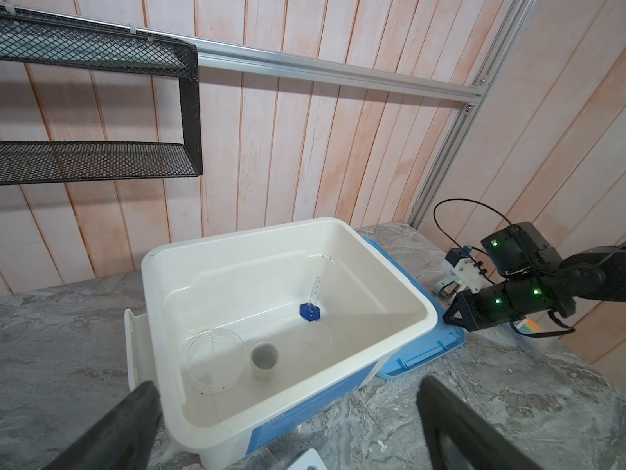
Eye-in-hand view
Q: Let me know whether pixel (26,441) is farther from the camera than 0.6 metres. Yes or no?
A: no
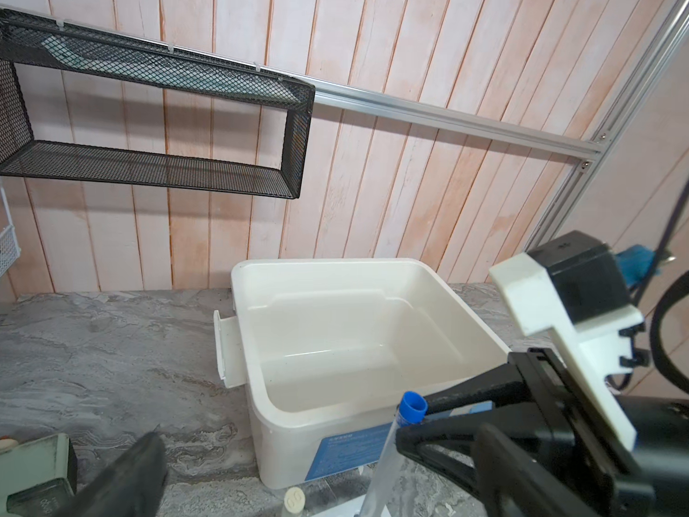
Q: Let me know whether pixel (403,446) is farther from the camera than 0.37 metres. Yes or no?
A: no
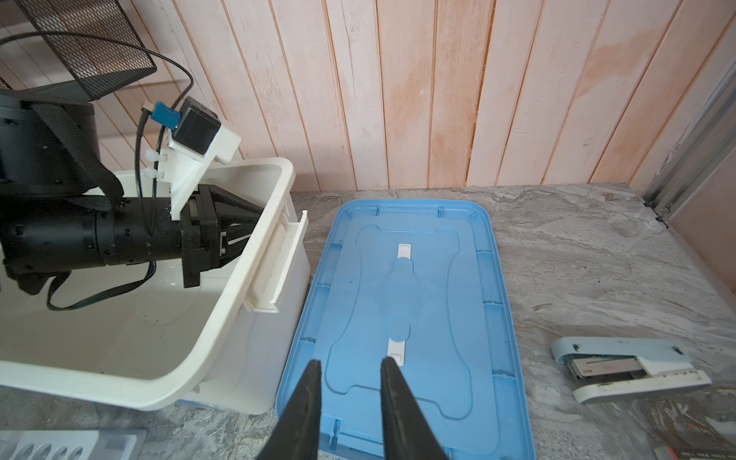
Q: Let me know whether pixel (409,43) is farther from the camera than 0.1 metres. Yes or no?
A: yes
